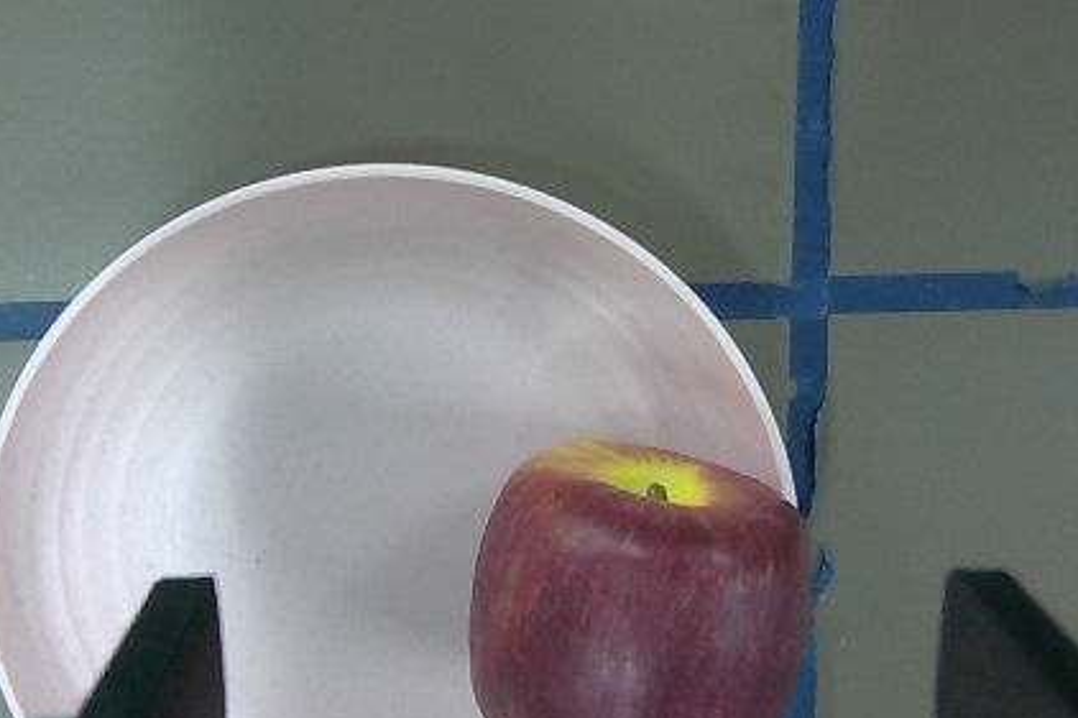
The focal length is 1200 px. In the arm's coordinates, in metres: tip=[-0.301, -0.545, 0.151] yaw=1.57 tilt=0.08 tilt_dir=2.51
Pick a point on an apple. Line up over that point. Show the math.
Apple: pixel (642, 573)
Spot straight below the gripper: (521, 394)
Offset right in the picture ≈ 0.021 m
Offset up in the picture ≈ -0.023 m
Picture right, in the arm's axes = (cos(yaw), sin(yaw)) = (cos(1.57), sin(1.57)) = (0.001, 1.000)
Picture up, in the arm's axes = (-sin(yaw), cos(yaw)) = (-1.000, 0.001)
Move = offset right × picture right + offset up × picture up = 0.021 × (0.001, 1.000) + (-0.023) × (-1.000, 0.001) = (0.023, 0.021) m
Target = tip + move = (-0.301, -0.545) + (0.023, 0.021) = (-0.278, -0.524) m
Length of the move = √(0.023² + 0.021²) = 0.031 m
Lined up already (within 0.02 m)? 0.031 ≥ 0.02, so no
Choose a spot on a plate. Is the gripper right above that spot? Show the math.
Plate: pixel (292, 399)
Spot straight below the gripper: (521, 394)
Offset right in the picture ≈ -0.058 m
Offset up in the picture ≈ 0.000 m
Picture right, in the arm's axes = (cos(yaw), sin(yaw)) = (cos(1.57), sin(1.57)) = (0.001, 1.000)
Picture up, in the arm's axes = (-sin(yaw), cos(yaw)) = (-1.000, 0.001)
Move = offset right × picture right + offset up × picture up = -0.058 × (0.001, 1.000) + 0.000 × (-1.000, 0.001) = (0.000, -0.058) m
Target = tip + move = (-0.301, -0.545) + (0.000, -0.058) = (-0.301, -0.603) m
Length of the move = √(0.000² + (-0.058)²) = 0.058 m
Lined up (within 0.02 m)? 0.058 ≥ 0.02, so no
